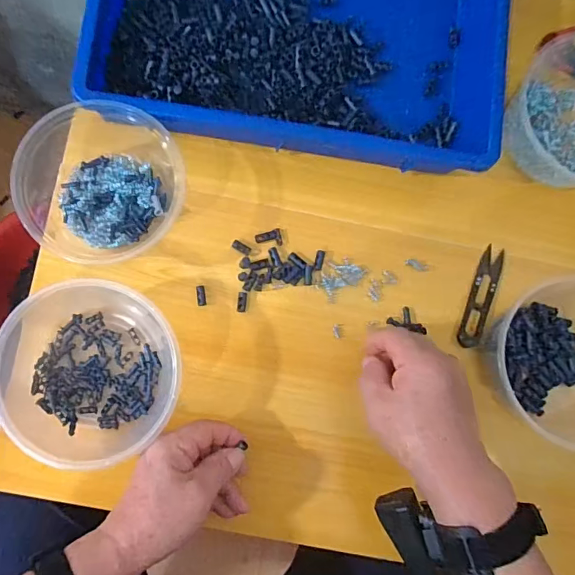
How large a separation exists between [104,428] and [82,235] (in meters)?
0.173

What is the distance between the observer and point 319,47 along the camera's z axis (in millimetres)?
453

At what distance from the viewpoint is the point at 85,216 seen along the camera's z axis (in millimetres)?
394

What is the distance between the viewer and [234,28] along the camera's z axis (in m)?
0.444

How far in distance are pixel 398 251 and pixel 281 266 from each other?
0.116 m

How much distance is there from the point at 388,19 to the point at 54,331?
0.444 m

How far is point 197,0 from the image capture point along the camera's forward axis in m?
0.445

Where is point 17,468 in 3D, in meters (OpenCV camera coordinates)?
(-0.238, 0.160, 0.365)

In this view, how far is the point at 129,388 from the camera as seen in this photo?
386 mm

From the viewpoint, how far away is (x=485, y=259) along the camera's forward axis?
0.484m

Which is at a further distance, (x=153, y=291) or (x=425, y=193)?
(x=425, y=193)

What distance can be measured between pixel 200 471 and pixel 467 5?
49.9 cm

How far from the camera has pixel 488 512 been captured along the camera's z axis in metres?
0.331

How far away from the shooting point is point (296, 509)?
420 millimetres

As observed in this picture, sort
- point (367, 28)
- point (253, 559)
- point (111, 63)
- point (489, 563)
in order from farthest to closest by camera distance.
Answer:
point (253, 559)
point (367, 28)
point (111, 63)
point (489, 563)

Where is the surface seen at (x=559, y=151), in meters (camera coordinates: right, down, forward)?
(0.254, -0.130, 0.507)

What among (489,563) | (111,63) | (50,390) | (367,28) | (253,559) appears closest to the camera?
(489,563)

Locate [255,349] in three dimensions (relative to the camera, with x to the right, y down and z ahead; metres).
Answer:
(-0.033, 0.058, 0.421)

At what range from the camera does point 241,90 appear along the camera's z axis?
1.444 feet

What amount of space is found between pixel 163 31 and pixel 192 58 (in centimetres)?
3.8

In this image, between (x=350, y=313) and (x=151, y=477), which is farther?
(x=350, y=313)

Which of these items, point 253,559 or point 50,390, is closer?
point 50,390

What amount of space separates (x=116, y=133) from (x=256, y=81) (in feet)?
0.467
